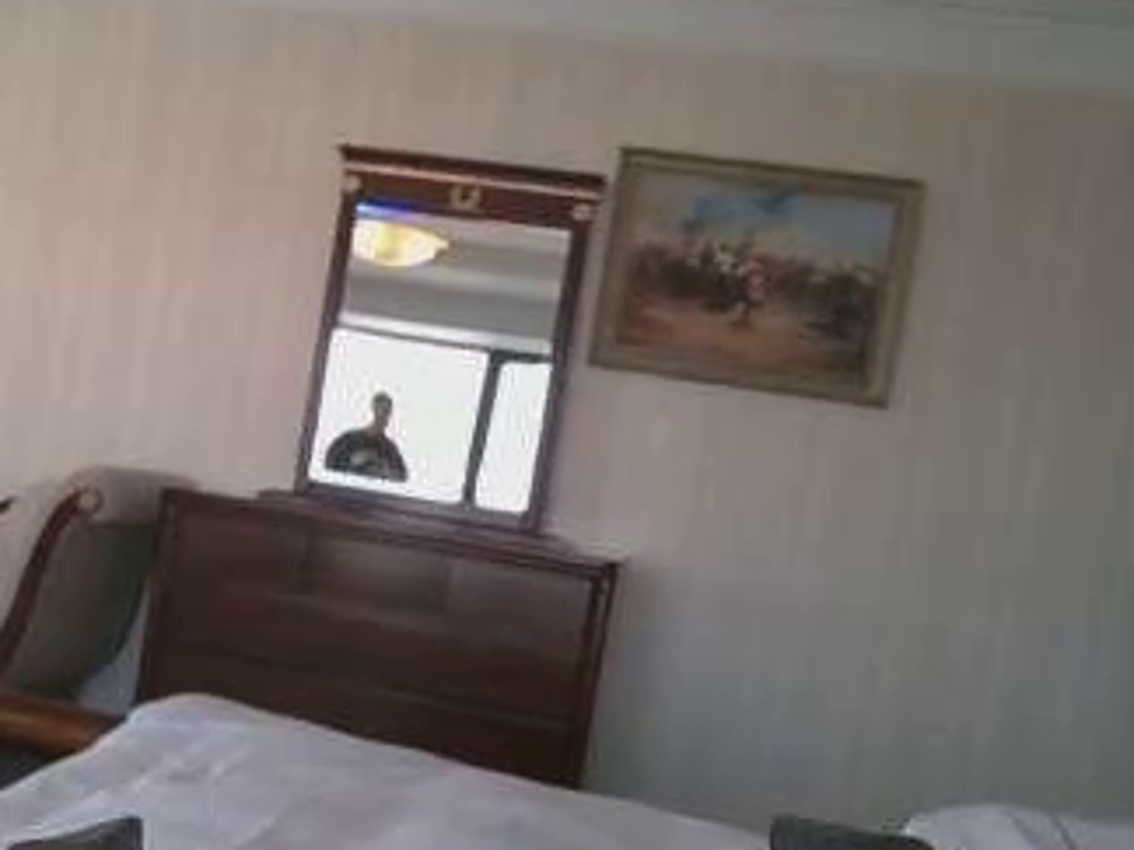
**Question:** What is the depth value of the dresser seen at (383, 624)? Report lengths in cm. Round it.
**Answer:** It's roughly 344cm from the lens.

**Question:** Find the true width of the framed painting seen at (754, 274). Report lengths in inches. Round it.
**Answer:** I'd put it at 31in.

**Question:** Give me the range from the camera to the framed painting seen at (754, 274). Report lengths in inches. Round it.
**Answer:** Looks like 146in.

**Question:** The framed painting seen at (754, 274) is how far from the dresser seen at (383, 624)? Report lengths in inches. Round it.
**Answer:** approx 55in

